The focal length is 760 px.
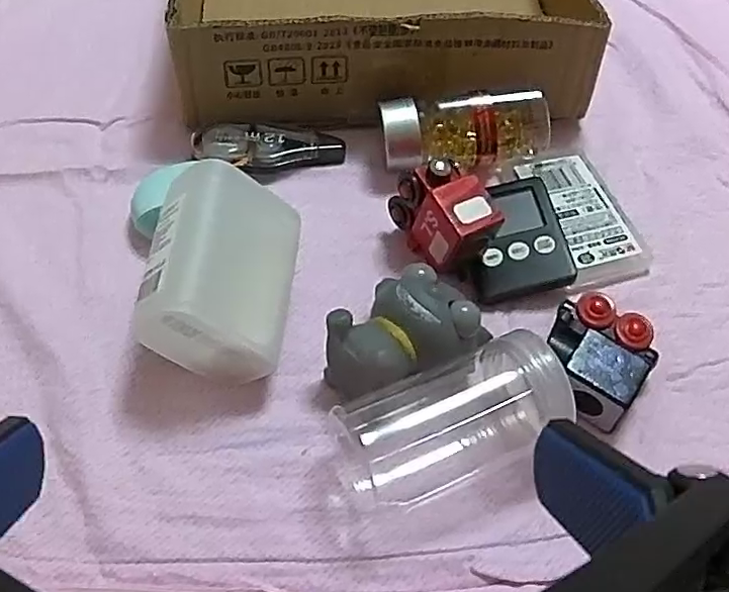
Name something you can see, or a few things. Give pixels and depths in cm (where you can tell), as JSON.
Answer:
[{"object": "red toy train", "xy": [441, 214], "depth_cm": 34.1}, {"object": "empty cardboard box", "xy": [390, 42], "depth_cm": 39.0}, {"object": "grey figurine", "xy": [400, 330], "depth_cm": 31.5}, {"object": "clear jar", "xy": [451, 421]}, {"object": "black timer", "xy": [522, 239], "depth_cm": 37.4}, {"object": "white plastic bottle", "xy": [218, 275], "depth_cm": 30.6}]

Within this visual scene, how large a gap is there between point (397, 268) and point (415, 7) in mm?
220

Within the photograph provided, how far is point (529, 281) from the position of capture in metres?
0.362

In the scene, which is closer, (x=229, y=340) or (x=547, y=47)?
(x=229, y=340)

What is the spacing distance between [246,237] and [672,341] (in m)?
0.217

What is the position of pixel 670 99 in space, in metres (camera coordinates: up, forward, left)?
(0.130, 0.473, -0.212)

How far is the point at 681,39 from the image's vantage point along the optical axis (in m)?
0.520

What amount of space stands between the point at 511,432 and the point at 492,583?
62 millimetres

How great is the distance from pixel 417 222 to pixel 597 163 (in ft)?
0.460

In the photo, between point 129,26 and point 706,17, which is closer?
point 129,26

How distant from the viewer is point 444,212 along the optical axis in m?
0.339

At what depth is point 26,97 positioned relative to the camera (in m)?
0.440

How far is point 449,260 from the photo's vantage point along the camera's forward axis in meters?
0.353

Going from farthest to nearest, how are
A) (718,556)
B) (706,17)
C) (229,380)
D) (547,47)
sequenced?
(706,17)
(547,47)
(229,380)
(718,556)

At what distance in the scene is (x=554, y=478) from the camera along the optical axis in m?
0.133

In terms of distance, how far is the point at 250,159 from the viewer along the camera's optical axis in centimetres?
40.7

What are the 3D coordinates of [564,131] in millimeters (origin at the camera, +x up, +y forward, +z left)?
(100, 448, -125)

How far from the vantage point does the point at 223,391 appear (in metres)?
0.329
